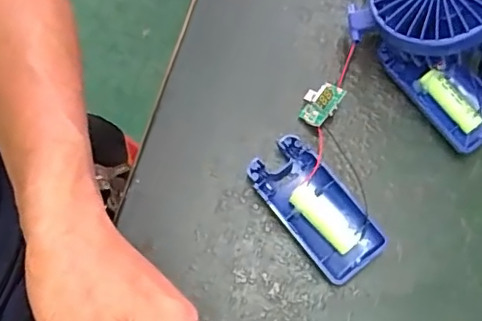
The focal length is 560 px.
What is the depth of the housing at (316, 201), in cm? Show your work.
Opposite edges: (255, 157), (354, 276)
Actual span ≈ 9.8 cm
Apparent span = √((354 - 255)² + (276 - 157)²) = 155 px
Distance from the camera = focal length × actual span / apparent span = 560 × 9.8 / 155 = 35.4 cm
